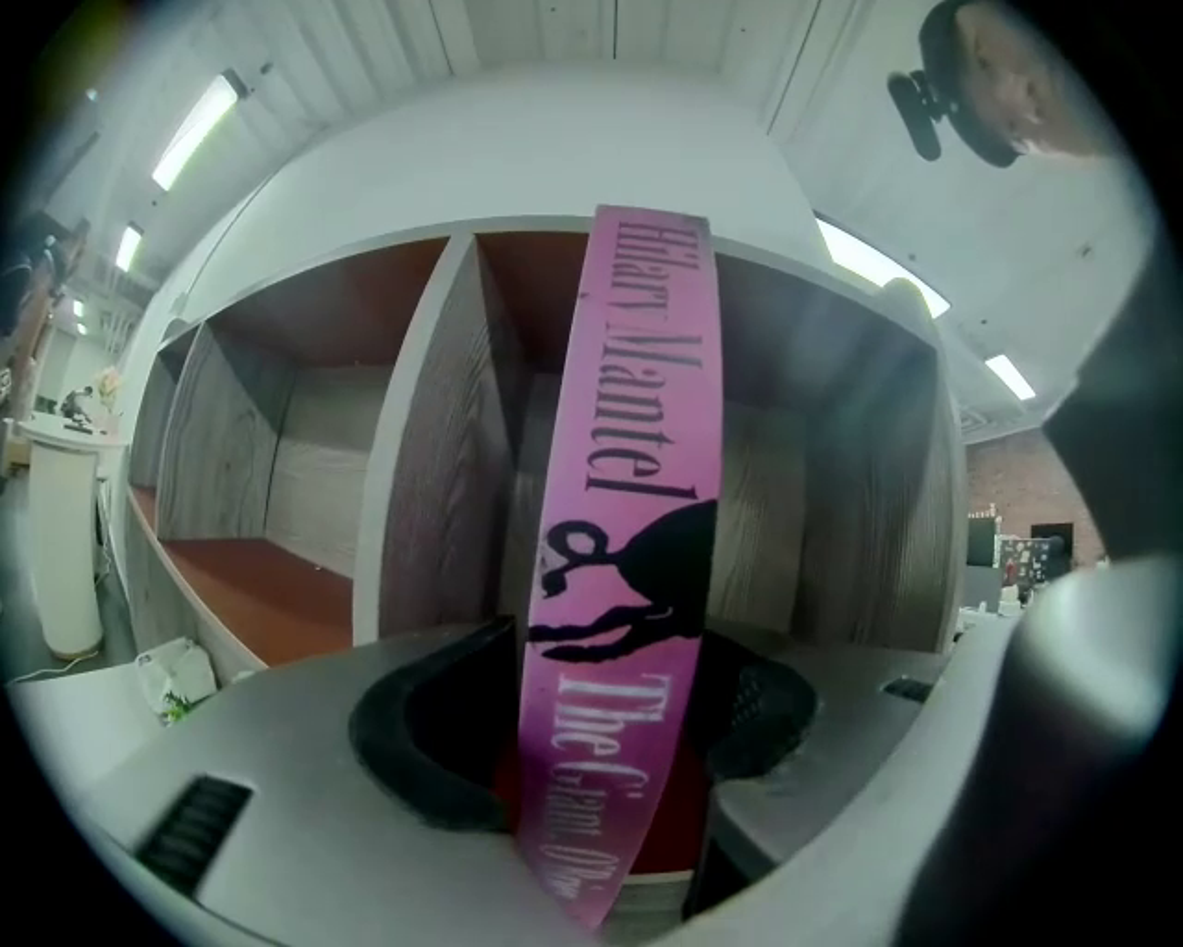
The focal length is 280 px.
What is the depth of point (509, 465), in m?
0.190
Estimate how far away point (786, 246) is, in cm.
24.7
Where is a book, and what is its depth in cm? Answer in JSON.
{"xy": [631, 461], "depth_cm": 5.6}
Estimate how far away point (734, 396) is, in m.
0.207
